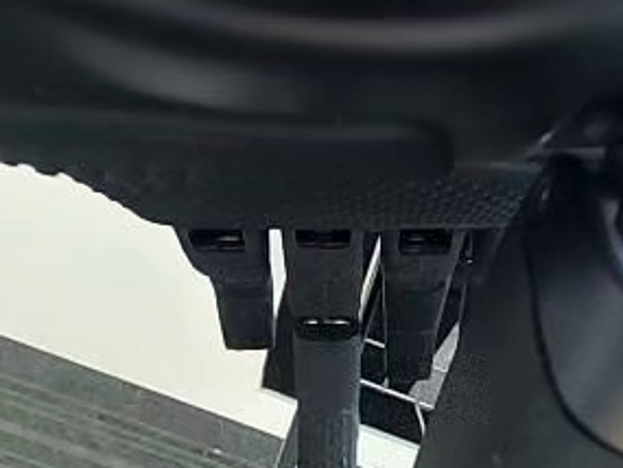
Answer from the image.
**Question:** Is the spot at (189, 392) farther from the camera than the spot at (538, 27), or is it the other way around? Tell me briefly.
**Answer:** the spot at (189, 392)

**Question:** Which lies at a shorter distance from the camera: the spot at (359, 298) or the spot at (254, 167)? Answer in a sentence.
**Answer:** It looks like the spot at (254, 167) is nearer.

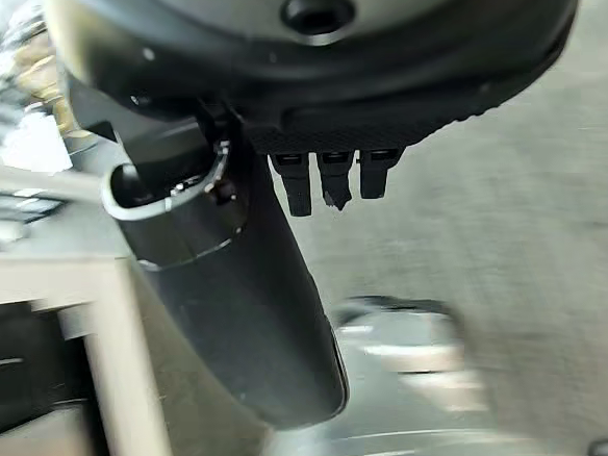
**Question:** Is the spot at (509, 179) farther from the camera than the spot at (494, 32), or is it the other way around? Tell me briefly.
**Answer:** the spot at (509, 179)

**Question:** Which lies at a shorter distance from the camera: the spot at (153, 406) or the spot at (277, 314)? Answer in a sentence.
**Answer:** It looks like the spot at (277, 314) is nearer.

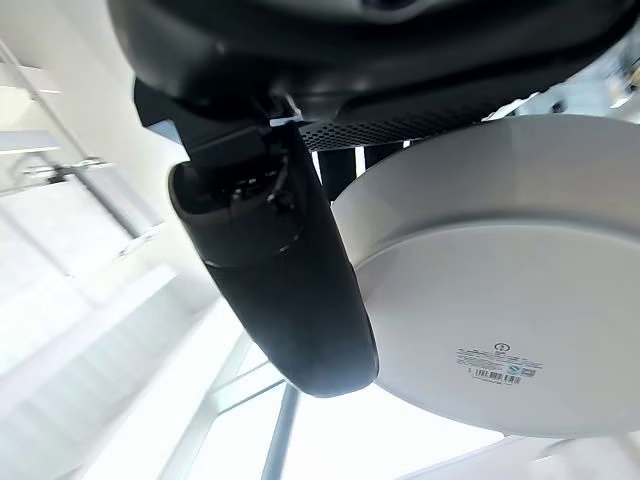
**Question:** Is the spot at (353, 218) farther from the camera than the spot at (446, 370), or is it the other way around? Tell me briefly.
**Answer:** the spot at (446, 370)

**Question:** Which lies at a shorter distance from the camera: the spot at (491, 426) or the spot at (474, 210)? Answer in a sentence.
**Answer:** It looks like the spot at (474, 210) is nearer.

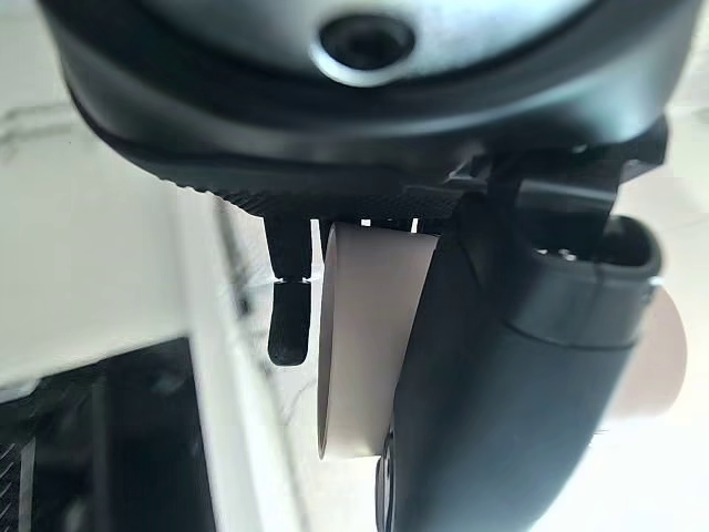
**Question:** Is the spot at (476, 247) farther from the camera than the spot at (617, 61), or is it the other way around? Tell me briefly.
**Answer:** the spot at (476, 247)

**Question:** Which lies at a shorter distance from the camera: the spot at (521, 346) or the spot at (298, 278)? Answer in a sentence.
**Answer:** It looks like the spot at (521, 346) is nearer.

